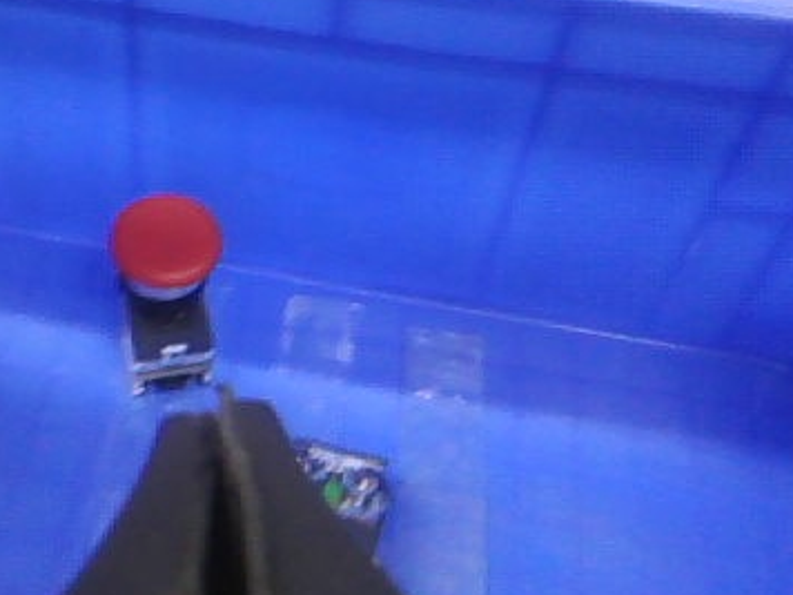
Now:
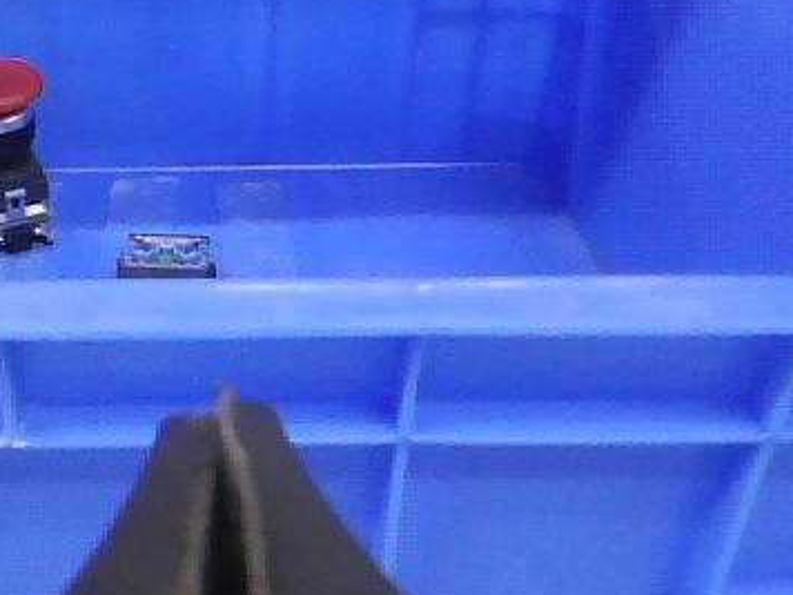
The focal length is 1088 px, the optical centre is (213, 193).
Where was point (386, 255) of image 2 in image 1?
[595, 490]
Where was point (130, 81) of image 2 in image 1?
[327, 204]
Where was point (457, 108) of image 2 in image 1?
[726, 301]
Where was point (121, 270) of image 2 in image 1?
hidden
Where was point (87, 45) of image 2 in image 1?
[283, 164]
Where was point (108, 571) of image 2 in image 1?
on the gripper
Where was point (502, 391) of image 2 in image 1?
out of view
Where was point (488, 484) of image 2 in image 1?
out of view
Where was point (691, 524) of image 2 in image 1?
out of view
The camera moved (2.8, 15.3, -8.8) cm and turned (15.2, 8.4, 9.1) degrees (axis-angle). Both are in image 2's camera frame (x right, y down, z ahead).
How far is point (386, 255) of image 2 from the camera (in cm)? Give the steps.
Match in image 1: (595, 490)
Lens distortion: small
With the camera's turn undone = (595, 490) rotated by (-15.2, -8.4, -9.1) degrees = (522, 750)
Parallax in y = 750 - 255 = 495 px
Pixels from centre = 750 - 193 = 557 px
Depth = (focal length · move down - pixels from centre · move ahead) / parallax = (1088 · 15.3 - 557 · (-8.8)) / 495 = (16646.4 - (-4901.6)) / 495 = 21548 / 495 = 43.5 cm
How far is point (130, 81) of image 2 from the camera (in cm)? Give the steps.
Match in image 1: (327, 204)
Lens distortion: small
With the camera's turn undone = (327, 204) rotated by (-15.2, -8.4, -9.1) degrees = (192, 493)
Parallax in y = 493 - 81 = 412 px
Pixels from centre = 493 - 193 = 300 px
Depth = (focal length · move down - pixels from centre · move ahead) / parallax = (1088 · 15.3 - 300 · (-8.8)) / 412 = (16646.4 - (-2640)) / 412 = 19286.4 / 412 = 46.8 cm
